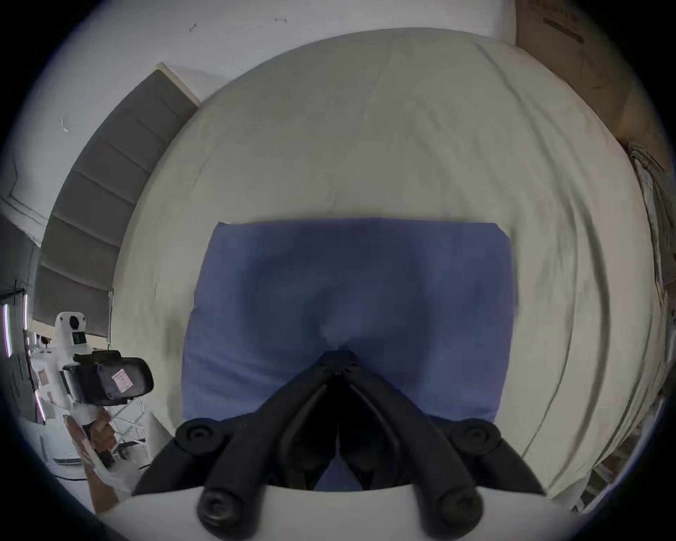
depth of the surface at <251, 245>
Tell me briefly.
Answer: The surface at <251, 245> is at a depth of 156 mm.
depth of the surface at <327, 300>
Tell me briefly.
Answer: The surface at <327, 300> is at a depth of 129 mm.
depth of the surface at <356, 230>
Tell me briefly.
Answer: The surface at <356, 230> is at a depth of 132 mm.
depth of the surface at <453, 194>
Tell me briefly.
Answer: The surface at <453, 194> is at a depth of 125 mm.
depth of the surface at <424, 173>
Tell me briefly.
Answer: The surface at <424, 173> is at a depth of 137 mm.
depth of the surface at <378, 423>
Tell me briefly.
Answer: The surface at <378, 423> is at a depth of 55 mm.
